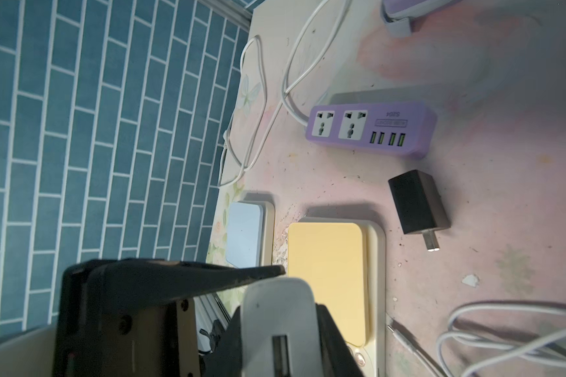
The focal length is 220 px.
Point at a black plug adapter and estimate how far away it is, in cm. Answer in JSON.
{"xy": [421, 211], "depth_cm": 19.7}
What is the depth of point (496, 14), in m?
0.204
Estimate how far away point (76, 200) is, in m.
0.516
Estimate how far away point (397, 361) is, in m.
0.232
